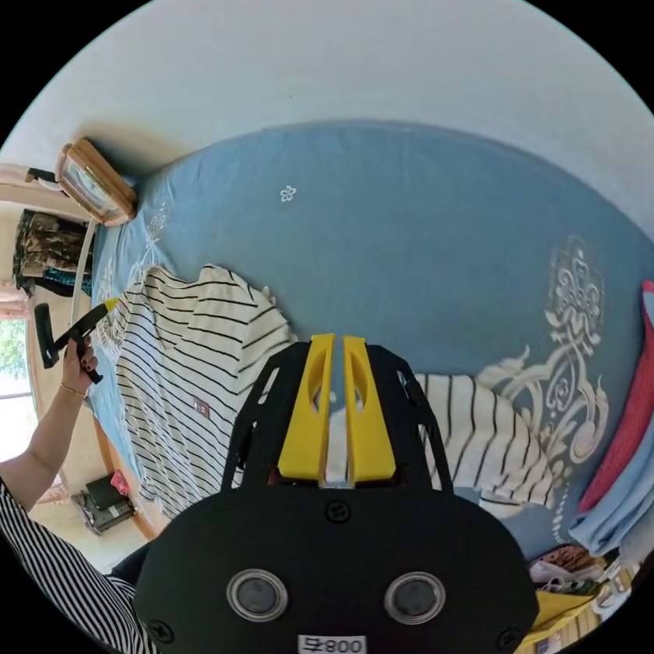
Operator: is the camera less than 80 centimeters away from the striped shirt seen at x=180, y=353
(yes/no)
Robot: Yes.
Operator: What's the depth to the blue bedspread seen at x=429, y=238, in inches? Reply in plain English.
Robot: From the lens, the blue bedspread seen at x=429, y=238 is about 7.9 inches away.
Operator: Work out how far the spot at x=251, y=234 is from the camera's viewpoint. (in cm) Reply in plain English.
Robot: The range from the camera to the spot at x=251, y=234 is 27.5 centimeters.
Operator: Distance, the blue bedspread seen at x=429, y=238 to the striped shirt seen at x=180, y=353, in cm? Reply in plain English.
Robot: The segment joining the blue bedspread seen at x=429, y=238 and the striped shirt seen at x=180, y=353 has a length of 39.1 centimeters.
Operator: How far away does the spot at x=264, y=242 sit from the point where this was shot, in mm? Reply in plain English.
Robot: Along the camera's viewing axis, the spot at x=264, y=242 is 266 millimeters out.
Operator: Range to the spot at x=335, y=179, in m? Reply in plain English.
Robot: The camera is separated from the spot at x=335, y=179 by 0.237 meters.
